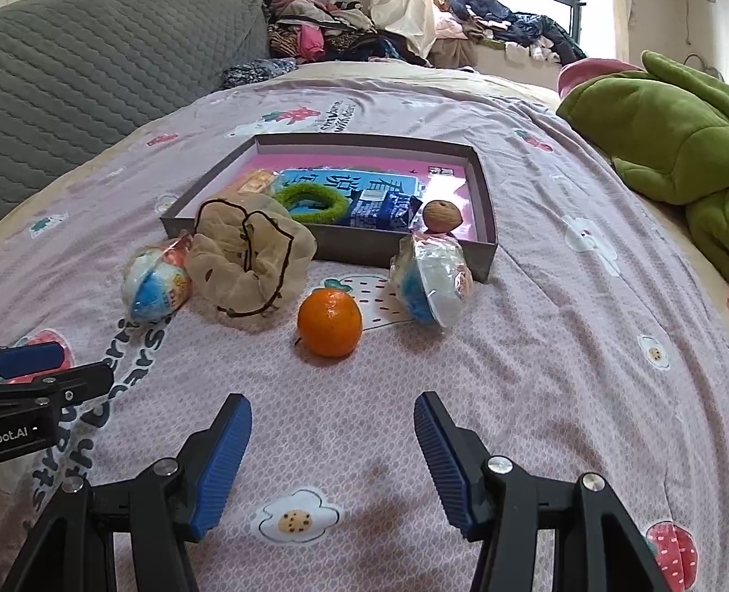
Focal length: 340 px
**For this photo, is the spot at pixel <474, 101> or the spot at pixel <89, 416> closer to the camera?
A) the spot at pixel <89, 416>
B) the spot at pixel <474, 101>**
A

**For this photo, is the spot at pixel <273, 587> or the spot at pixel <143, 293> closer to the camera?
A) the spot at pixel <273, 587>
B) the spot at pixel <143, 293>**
A

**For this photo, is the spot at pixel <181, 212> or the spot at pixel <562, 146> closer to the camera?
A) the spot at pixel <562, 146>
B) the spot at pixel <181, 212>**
B

